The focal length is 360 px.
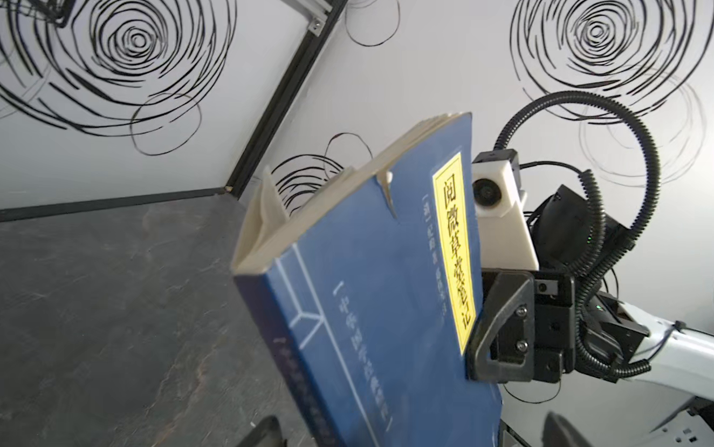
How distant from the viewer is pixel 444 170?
5.68 inches

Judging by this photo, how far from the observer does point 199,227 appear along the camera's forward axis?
71.1cm

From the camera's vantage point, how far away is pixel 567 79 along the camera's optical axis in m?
0.61

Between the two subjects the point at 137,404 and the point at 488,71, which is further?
the point at 488,71

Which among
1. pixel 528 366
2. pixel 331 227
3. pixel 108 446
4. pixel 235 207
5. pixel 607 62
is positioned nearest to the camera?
pixel 331 227

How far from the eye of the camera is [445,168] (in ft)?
0.48

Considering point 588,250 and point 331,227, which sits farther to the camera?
point 588,250

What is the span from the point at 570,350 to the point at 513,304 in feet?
0.20

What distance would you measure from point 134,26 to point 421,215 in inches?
22.24

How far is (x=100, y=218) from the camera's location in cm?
60.3

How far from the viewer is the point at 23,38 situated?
46.4 cm

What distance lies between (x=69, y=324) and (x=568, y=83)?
31.30 inches

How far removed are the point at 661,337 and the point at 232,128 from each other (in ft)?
2.58

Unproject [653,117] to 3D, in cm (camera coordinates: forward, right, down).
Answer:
(55.8, 52.3, -17.5)

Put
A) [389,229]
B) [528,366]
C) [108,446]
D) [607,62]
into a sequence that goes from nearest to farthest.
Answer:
[389,229]
[528,366]
[108,446]
[607,62]

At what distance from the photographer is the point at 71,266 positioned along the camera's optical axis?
1.694 ft

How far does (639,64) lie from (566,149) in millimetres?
176

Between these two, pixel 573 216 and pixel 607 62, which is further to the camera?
pixel 607 62

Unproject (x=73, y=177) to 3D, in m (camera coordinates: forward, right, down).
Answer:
(0.603, -0.404, -0.063)

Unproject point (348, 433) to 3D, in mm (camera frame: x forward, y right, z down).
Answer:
(95, -1, 51)

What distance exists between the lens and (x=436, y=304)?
145mm

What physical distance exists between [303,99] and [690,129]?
0.75 meters

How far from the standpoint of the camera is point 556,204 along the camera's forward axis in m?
0.29
